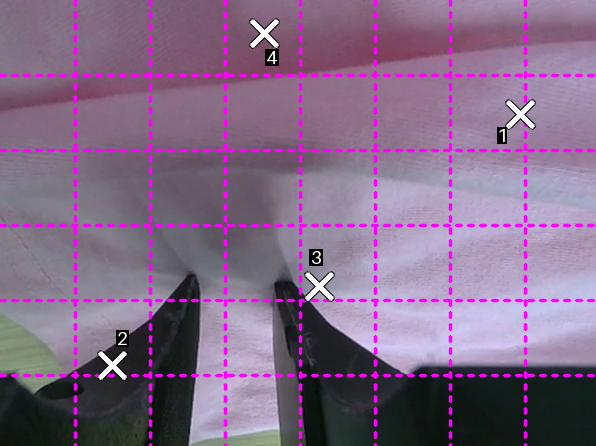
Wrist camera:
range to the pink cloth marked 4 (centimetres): 11.0
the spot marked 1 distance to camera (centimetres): 11.5
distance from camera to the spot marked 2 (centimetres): 8.5
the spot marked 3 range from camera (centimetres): 14.5
